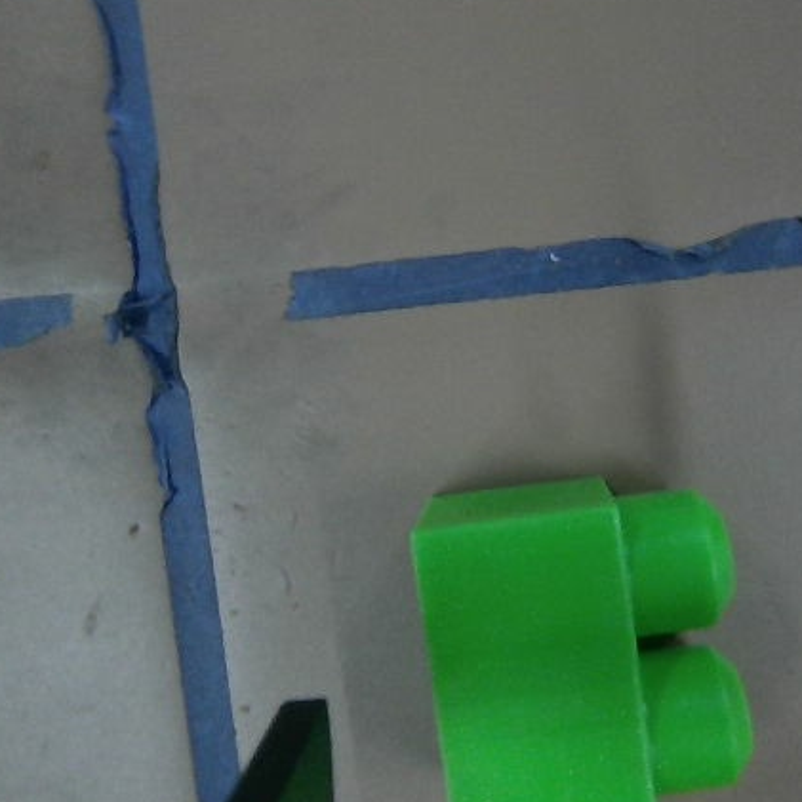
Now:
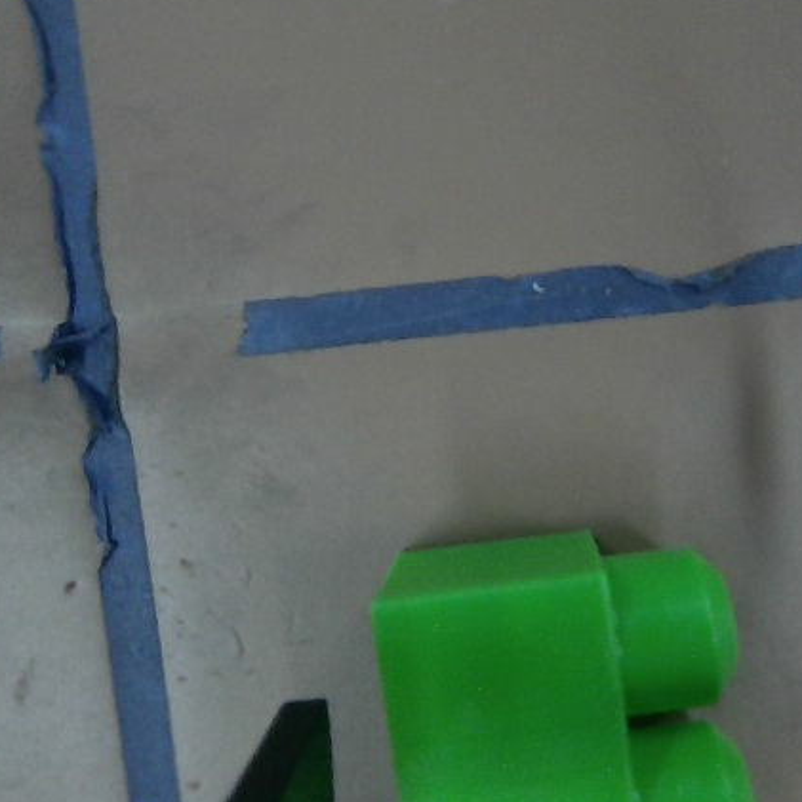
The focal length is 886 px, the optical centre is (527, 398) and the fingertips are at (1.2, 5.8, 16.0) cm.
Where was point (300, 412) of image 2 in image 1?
[341, 371]
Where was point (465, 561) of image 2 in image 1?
[491, 502]
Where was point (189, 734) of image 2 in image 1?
[241, 662]
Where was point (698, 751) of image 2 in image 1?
[699, 669]
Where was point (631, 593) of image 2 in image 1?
[640, 527]
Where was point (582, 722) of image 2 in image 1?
[596, 638]
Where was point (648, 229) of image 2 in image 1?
[654, 205]
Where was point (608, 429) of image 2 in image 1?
[618, 384]
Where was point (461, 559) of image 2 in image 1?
[487, 501]
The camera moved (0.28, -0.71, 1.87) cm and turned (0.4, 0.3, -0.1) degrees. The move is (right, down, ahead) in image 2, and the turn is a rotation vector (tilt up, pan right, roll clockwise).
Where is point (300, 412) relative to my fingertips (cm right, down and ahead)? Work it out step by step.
Same point in image 1: (341, 371)
Lens distortion: small
Corrected for the turn = (341, 371) rotated by (-0.4, -0.3, 0.1) degrees = (336, 377)
Parallax in x = 336 - 300 = 36 px
Pixels from centre = 336 - 527 = -191 px
Depth = (focal length × move right - pixels from centre × move ahead) / parallax = (886 × 0.28 - (-191) × 1.87) / 36 = (248.08 - (-357.17)) / 36 = 605.25 / 36 = 16.8 cm
Right of the camera = (x - centre x) × depth / focal length = (300 - 527) × 16.8 / 886 = -4.3 cm
Down from the camera = (y - centre y) × depth / focal length = (412 - 398) × 16.8 / 886 = 0.3 cm
Offset = (right, down, depth) - fingertips = (-4.3, 0.3, 16.8) - (1.2, 5.8, 16.0) = (-5.5, -5.5, 0.8) cm
Between the fingers? no
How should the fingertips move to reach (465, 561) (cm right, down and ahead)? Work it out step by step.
Same point in image 1: (491, 502)
Lens distortion: small
Corrected for the turn = (491, 502) rotated by (-0.4, -0.3, 0.1) degrees = (486, 508)
Parallax in y = 508 - 561 = -53 px
Pixels from centre = 508 - 398 = 110 px
Depth = (focal length × move down - pixels from centre × move ahead) / parallax = (886 × (-0.71) - 110 × 1.87) / (-53) = (-629.06 - 205.7) / (-53) = -834.76 / (-53) = 15.8 cm
Right of the camera = (x - centre x) × depth / focal length = (465 - 527) × 15.8 / 886 = -1.1 cm
Down from the camera = (y - centre y) × depth / focal length = (561 - 398) × 15.8 / 886 = 2.9 cm
Offset = (right, down, depth) - fingertips = (-1.1, 2.9, 15.8) - (1.2, 5.8, 16.0) = (-2.3, -2.9, -0.2) cm
Between the fingers? no
